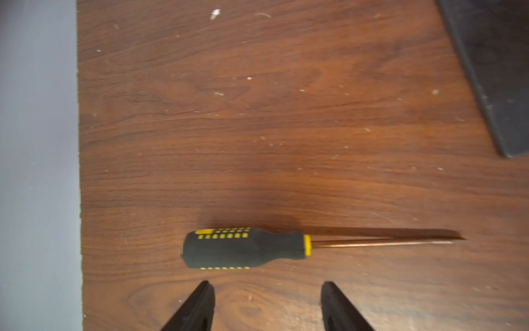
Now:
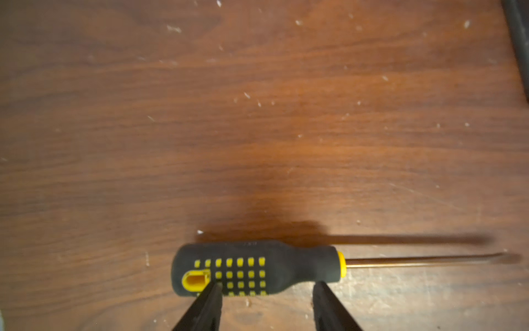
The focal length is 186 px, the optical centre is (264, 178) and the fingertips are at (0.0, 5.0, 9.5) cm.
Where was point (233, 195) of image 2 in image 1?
[247, 209]
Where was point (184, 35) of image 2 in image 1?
[224, 98]
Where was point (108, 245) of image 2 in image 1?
[158, 236]
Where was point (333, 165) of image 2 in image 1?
[325, 193]
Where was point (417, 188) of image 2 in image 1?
[396, 219]
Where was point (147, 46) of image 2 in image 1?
[201, 104]
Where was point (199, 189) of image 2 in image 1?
[223, 202]
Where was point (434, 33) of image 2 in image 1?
[407, 98]
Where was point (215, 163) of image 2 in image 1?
[236, 184]
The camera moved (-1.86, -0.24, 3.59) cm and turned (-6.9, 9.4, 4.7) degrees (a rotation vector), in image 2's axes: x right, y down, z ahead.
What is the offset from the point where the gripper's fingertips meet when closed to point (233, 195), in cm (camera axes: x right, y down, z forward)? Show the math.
Same point in image 1: (247, 209)
Lens distortion: small
Corrected for the turn = (247, 209) rotated by (6.9, -9.4, -4.7) degrees = (218, 189)
Disparity in x = 218 − 233 = -15 px
Pixels from centre = 218 − 264 = -46 px
Depth = (focal length × move right − pixels from centre × move ahead) / disparity = (186 × (-1.86) − (-46) × 3.59) / (-15) = (-345.96 − (-165.14)) / (-15) = -180.82 / (-15) = 12.1 cm
Right of the camera = (x − centre x) × depth / focal length = (233 − 264) × 12.1 / 186 = -2.0 cm
Down from the camera = (y − centre y) × depth / focal length = (195 − 178) × 12.1 / 186 = 1.1 cm
From the fingertips = (right, down, depth) − fingertips = (-2.0, 1.1, 12.1) − (0.0, 5.0, 9.5) = (-2.0, -3.9, 2.6) cm
Is that point where the fingertips would close? no
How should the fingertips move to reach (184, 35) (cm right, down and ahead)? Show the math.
Same point in image 1: (224, 98)
Lens distortion: small
Corrected for the turn = (224, 98) rotated by (6.9, -9.4, -4.7) degrees = (178, 70)
Disparity in y = 70 − 35 = 35 px
Pixels from centre = 70 − 178 = -108 px
Depth = (focal length × move down − pixels from centre × move ahead) / disparity = (186 × (-0.24) − (-108) × 3.59) / 35 = (-44.64 − (-387.72)) / 35 = 343.08 / 35 = 9.8 cm
Right of the camera ≈ -4.3 cm
Down from the camera ≈ -7.1 cm
From the fingertips = (right, down, depth) − fingertips = (-4.3, -7.1, 9.8) − (0.0, 5.0, 9.5) = (-4.3, -12.1, 0.3) cm
Is that point where the fingertips would close? no
